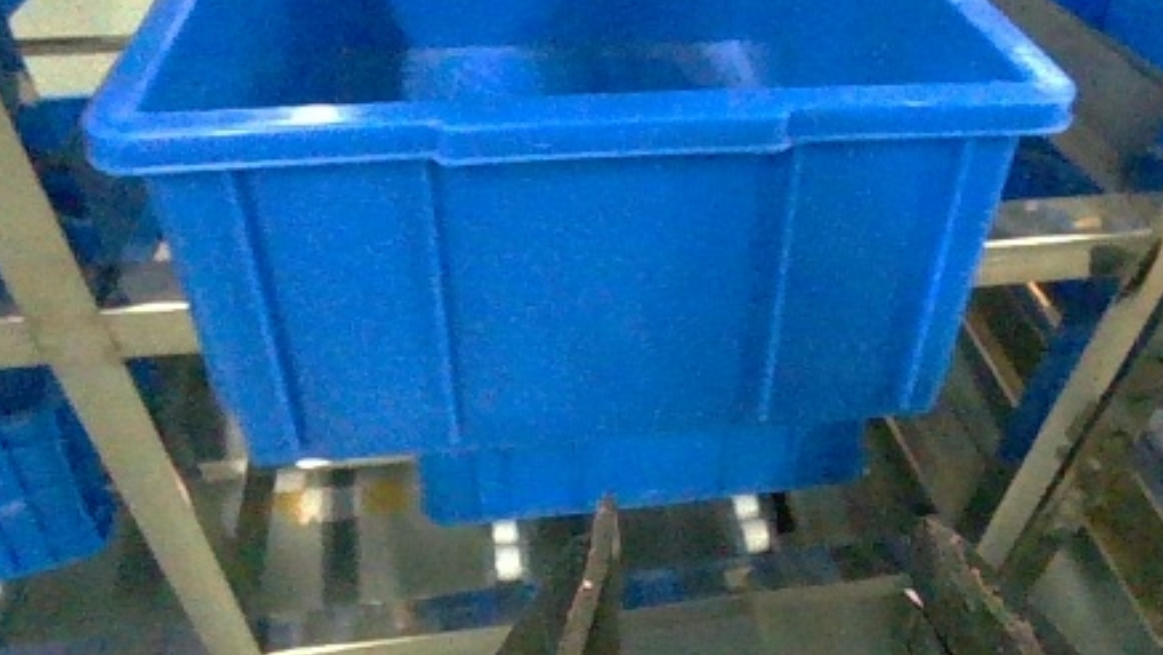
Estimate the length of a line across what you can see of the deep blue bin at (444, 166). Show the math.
Actual size ≈ 32.8 cm
Opposite edges: (97, 166), (1007, 166)
Apparent size = 1007 − 97 = 910 px
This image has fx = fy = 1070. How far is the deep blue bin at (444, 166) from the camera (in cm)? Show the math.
Depth = focal length × actual size / apparent size = 1070 × 32.8 / 910 = 38.6 cm
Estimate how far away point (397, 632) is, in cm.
88.0
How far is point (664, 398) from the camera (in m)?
0.47
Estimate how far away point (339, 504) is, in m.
1.26
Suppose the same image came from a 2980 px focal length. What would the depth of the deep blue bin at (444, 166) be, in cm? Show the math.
Depth = focal length × actual size / apparent size = 2980 × 32.8 / 910 = 107.4 cm
